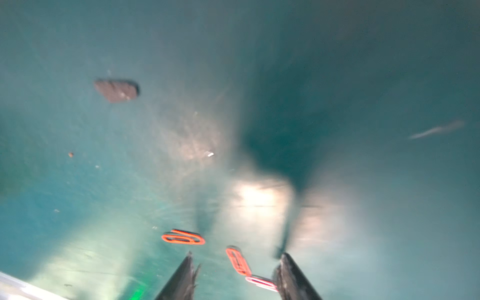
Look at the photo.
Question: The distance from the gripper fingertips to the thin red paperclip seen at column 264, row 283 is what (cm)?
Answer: ~4.9 cm

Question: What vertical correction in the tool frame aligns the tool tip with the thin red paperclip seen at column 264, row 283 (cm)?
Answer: down by 4.3 cm

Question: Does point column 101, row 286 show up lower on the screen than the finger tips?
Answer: yes

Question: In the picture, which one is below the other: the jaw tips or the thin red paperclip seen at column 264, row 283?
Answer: the thin red paperclip seen at column 264, row 283

